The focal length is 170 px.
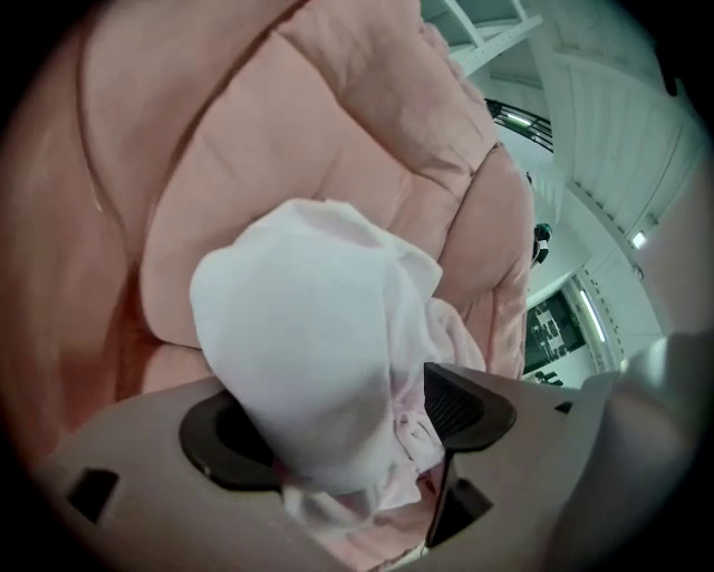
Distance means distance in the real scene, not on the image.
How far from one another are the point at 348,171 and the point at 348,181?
0.01m

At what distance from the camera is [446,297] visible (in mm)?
252

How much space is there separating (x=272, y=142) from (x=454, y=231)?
267 mm

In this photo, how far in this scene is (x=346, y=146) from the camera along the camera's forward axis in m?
0.14

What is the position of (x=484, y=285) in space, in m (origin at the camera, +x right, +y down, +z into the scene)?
(0.210, 0.001, 0.240)

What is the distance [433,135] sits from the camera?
6.07 inches

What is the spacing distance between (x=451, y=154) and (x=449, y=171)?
2.4 cm

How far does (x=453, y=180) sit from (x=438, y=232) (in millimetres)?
82

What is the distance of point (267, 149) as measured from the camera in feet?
0.32

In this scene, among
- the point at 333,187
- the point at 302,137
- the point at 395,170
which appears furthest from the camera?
the point at 395,170

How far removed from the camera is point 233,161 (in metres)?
0.09

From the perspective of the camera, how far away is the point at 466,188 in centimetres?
23.1

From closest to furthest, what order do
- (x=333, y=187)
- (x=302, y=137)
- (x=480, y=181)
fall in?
(x=302, y=137) → (x=333, y=187) → (x=480, y=181)

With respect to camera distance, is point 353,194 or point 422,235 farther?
point 422,235

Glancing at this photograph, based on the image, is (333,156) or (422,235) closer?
(333,156)

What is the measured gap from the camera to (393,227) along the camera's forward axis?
0.20m

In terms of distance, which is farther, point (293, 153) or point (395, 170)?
point (395, 170)

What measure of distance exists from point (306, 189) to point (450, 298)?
251mm

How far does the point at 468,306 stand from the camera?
0.815 feet

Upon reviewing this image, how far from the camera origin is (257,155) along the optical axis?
0.10 metres

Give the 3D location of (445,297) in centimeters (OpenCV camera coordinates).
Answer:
(14.2, 2.1, 25.3)

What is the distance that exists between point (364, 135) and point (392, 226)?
0.351 ft

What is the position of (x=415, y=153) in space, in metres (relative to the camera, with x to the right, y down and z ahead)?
(0.072, -0.162, 0.172)
